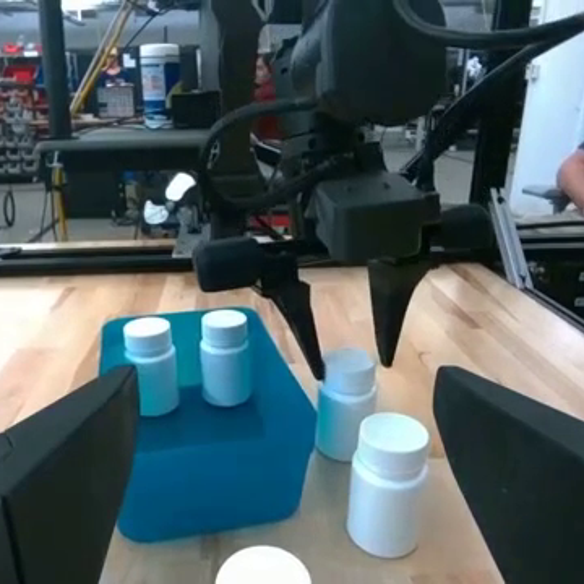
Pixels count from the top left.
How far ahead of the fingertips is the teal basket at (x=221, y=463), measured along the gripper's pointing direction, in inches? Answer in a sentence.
Ignoring sideways offset, the teal basket at (x=221, y=463) is ahead of the fingertips along the approach axis by 5.5 in.
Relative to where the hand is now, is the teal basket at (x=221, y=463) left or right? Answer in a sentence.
To bring the tool in line with the teal basket at (x=221, y=463), nudge it left.
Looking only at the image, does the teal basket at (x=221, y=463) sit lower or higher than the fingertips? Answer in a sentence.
The teal basket at (x=221, y=463) is lower in the image.
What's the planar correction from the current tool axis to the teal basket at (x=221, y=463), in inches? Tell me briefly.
Move 0.8 in to the left and 5.0 in down.
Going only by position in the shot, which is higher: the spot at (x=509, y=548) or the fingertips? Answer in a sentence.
The fingertips are higher in the shot.
